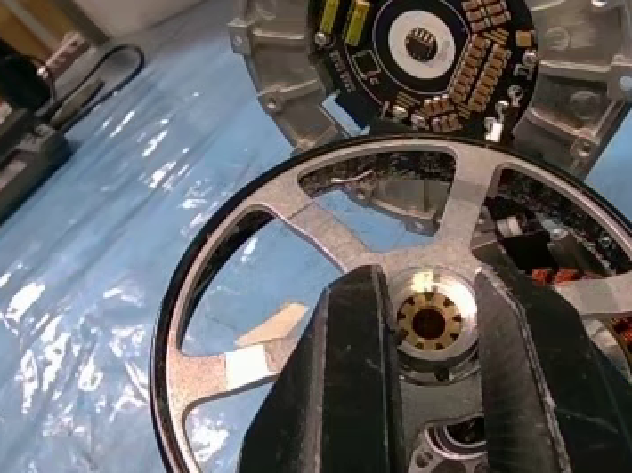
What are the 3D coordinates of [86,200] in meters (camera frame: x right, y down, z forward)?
(-0.185, -0.030, 0.581)

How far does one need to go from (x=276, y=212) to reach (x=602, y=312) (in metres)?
0.05

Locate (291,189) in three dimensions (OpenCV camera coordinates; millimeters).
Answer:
(-4, -8, 117)

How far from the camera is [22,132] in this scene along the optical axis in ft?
2.81

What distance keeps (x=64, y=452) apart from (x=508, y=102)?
240 millimetres

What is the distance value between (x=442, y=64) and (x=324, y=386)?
10.2 centimetres

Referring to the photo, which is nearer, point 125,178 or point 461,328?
point 461,328

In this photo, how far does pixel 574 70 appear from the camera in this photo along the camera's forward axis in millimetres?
133

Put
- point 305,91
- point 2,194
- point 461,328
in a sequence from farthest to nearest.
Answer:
point 2,194 > point 305,91 > point 461,328

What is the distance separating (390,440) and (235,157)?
368 millimetres

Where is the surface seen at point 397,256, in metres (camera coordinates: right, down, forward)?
(0.012, 0.003, 0.105)

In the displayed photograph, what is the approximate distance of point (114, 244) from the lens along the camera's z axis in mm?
451

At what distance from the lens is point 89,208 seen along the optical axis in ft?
1.81

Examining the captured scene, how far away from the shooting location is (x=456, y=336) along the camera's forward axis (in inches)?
4.00

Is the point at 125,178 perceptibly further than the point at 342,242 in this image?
Yes

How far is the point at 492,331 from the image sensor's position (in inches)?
3.47

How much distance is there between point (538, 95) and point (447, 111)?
23 mm

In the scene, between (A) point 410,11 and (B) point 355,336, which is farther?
(A) point 410,11

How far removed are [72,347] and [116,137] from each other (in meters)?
0.34

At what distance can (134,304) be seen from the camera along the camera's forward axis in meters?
0.37

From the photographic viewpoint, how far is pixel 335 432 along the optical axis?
2.55 inches

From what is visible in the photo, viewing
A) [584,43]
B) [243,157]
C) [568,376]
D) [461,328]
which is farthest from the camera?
[243,157]

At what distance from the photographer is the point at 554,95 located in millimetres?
140
